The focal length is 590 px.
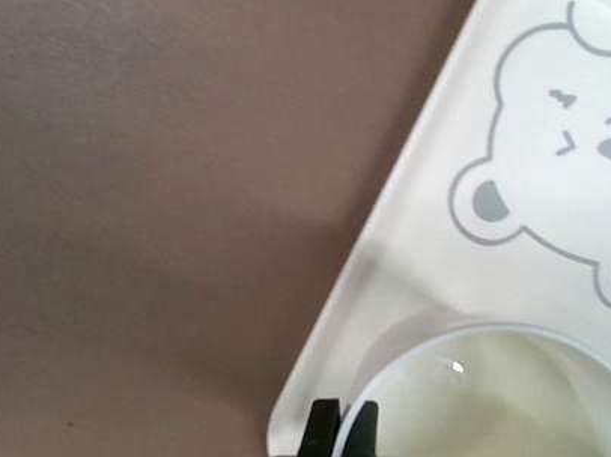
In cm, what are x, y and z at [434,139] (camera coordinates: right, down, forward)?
(4.5, -3.1, 20.2)

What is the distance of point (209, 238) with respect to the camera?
0.216 meters

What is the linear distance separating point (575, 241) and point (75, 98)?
0.606 ft

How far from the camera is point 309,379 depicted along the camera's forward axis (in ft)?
0.701

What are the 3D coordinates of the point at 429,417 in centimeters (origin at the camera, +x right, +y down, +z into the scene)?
(4.5, 6.8, 20.5)

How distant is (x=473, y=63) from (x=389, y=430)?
0.133 meters

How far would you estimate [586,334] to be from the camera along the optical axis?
210 mm

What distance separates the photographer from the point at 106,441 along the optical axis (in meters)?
0.231

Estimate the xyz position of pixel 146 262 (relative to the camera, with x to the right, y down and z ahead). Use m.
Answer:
(-0.057, 0.012, 0.219)

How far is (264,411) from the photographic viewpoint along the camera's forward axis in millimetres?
225

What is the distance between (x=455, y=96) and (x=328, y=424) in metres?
0.118

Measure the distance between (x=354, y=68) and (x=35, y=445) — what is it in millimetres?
184

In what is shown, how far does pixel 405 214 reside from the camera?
0.207m

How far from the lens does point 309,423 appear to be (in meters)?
0.150

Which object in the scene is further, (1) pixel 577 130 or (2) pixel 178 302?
(2) pixel 178 302

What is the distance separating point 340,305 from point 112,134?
0.100 meters

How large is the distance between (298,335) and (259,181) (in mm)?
59

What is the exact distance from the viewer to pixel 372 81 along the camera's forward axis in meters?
0.204

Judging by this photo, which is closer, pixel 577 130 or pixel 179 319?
pixel 577 130

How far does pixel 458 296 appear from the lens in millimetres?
210

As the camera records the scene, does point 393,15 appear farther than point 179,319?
No
